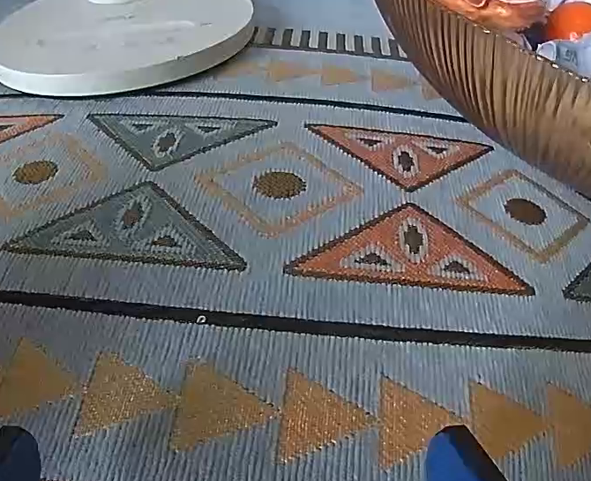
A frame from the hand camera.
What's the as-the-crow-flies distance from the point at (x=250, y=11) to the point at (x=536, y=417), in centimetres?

About 25.2 centimetres.

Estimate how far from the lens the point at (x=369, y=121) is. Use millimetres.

About 246 millimetres.

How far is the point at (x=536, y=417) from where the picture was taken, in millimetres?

About 143 millimetres.

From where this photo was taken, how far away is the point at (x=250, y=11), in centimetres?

About 29.2 centimetres.

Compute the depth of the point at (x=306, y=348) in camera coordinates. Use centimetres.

About 15.5 centimetres.

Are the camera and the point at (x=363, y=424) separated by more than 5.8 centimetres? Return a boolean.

True

